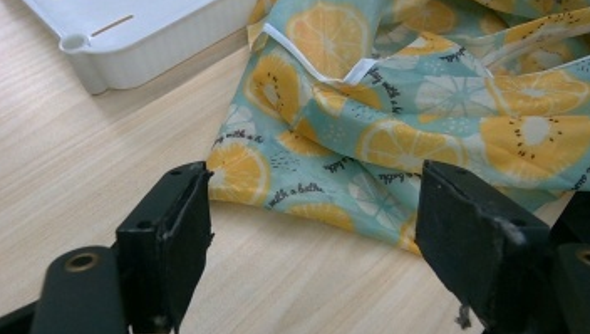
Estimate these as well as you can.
Input: Locate the fruit-print cloth bag and estimate the distance from the camera (cm).
Output: [399, 101], 18.8 cm
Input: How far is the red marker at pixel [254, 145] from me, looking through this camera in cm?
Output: I don't see a red marker.
Input: Depth reading at pixel [108, 182] in cm?
Output: Somewhere near 20.2 cm.
